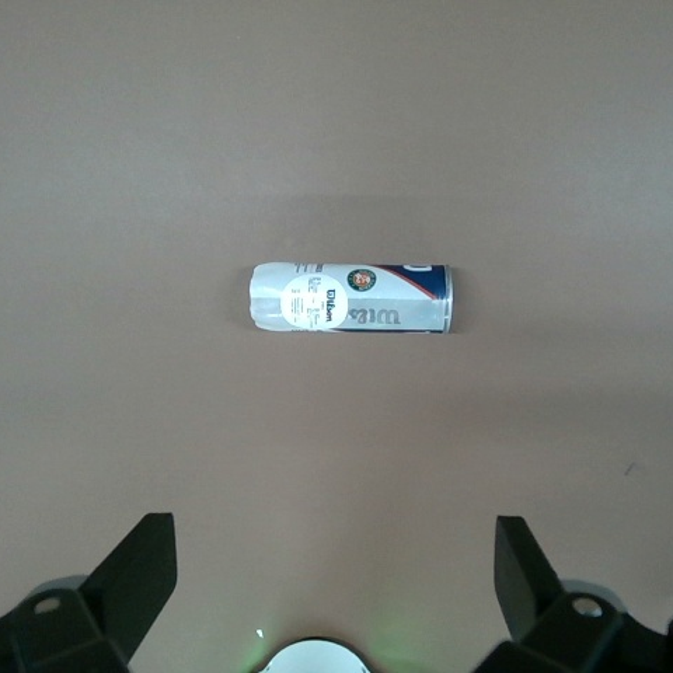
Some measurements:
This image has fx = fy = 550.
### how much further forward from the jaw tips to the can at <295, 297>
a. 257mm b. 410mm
b

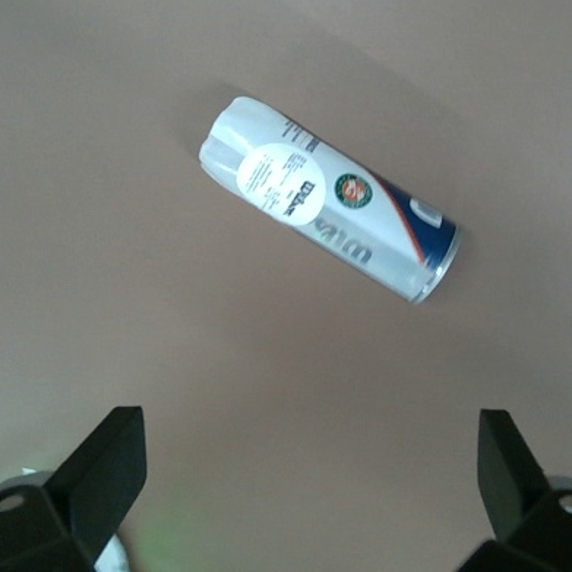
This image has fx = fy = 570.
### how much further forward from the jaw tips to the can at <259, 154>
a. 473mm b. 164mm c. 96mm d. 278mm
d

